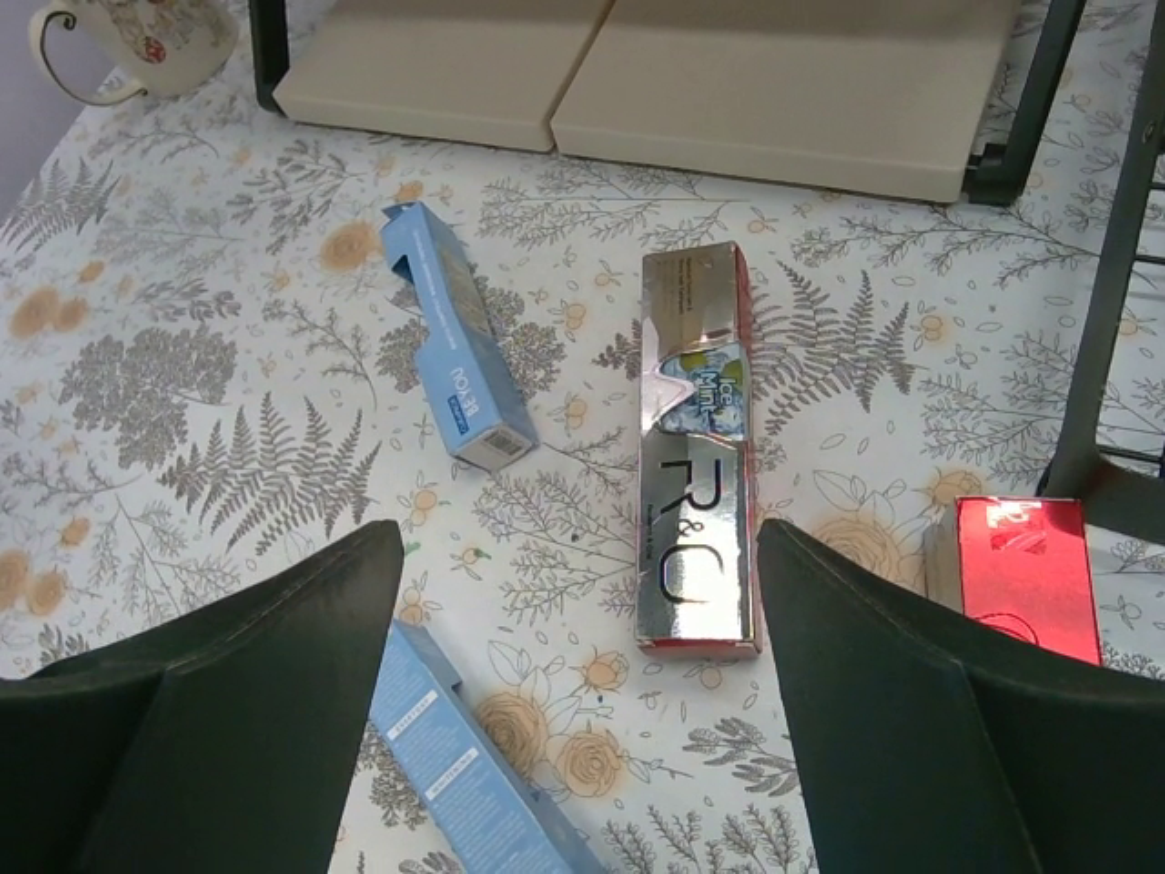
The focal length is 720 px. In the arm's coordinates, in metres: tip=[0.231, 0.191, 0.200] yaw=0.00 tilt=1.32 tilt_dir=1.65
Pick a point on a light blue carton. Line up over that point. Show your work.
Light blue carton: at (503, 827)
Where the gripper would land: (693, 646)
Offset right in the image ≈ -0.077 m
Offset up in the image ≈ -0.065 m
Image right, in the arm's axes = (cos(yaw), sin(yaw)) = (cos(0.00), sin(0.00)) = (1.000, 0.000)
Image up, in the arm's axes = (-sin(yaw), cos(yaw)) = (0.000, 1.000)
Move = offset right * image right + offset up * image up = -0.077 * (1.000, 0.000) + (-0.065) * (0.000, 1.000) = (-0.077, -0.065) m
Goal = tip + move = (0.231, 0.191) + (-0.077, -0.065) = (0.154, 0.126) m
Distance to move = sqrt((-0.077)^2 + (-0.065)^2) = 0.101 m
Already lined up (within 0.02 m)? 0.101 >= 0.02, so no
